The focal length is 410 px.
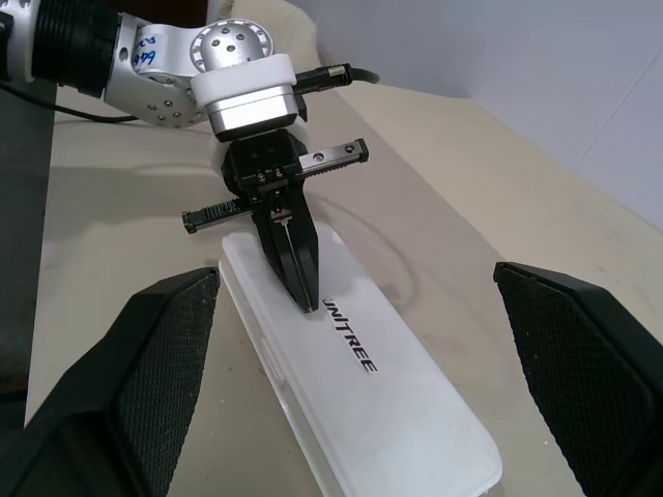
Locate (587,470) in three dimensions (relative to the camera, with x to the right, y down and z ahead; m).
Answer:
(0.044, 0.037, 0.067)

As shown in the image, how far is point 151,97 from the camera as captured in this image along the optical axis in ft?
0.836

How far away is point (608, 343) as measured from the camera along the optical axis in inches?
2.49

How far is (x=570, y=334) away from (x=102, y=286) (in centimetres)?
23.6

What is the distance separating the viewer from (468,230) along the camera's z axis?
0.418 m

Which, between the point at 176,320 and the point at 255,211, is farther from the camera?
the point at 255,211

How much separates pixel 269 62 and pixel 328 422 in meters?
0.180

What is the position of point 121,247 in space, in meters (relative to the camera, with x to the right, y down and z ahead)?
(-0.131, 0.000, 0.261)

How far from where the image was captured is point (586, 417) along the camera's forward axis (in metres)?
0.067

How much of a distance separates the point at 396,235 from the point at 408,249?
19mm

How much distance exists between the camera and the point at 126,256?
0.841ft

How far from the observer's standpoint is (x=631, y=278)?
452mm

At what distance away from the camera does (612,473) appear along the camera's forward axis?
0.061m

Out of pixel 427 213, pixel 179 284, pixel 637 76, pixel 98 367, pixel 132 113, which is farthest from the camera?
pixel 637 76

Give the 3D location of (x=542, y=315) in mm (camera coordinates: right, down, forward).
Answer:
(43, 13, 82)

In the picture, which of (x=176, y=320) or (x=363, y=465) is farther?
(x=363, y=465)

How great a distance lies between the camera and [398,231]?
37.3 cm

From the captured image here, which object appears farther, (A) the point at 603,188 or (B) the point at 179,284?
(A) the point at 603,188

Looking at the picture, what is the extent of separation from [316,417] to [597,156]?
27.69 inches

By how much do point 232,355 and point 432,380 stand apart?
11.0cm

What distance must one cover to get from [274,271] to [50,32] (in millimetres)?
186

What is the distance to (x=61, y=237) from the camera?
256mm

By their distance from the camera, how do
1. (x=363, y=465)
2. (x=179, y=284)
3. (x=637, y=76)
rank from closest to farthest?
1. (x=179, y=284)
2. (x=363, y=465)
3. (x=637, y=76)
